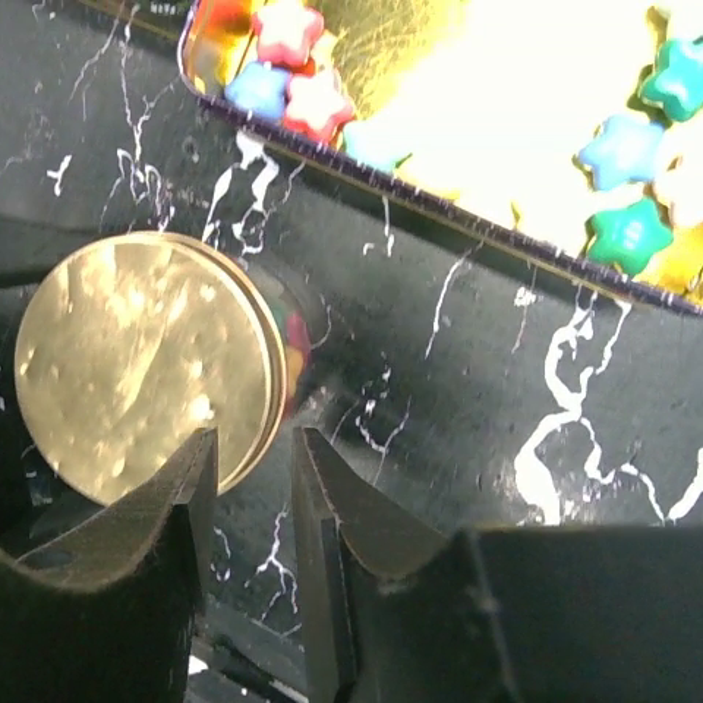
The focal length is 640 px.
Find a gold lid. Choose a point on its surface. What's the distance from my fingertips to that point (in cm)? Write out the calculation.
Where the fingertips would meet: pixel (253, 439), depth ~ 14.9 cm
Gold lid: pixel (150, 362), depth ~ 18.3 cm
Ahead = object depth - fingertip depth = 18.3 - 14.9 = 3.4 cm
Right of the fingertips ~ -3.0 cm
Down from the fingertips ~ -1.8 cm
Total distance = sqrt(ahead**2 + right**2 + down**2) = sqrt(3.4**2 + (-3.0)**2 + (-1.8)**2) = 4.9 cm
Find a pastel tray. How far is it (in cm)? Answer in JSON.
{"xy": [508, 84], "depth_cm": 20.8}
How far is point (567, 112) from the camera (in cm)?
20.5
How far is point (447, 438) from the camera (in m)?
0.232
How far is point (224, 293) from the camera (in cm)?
17.6
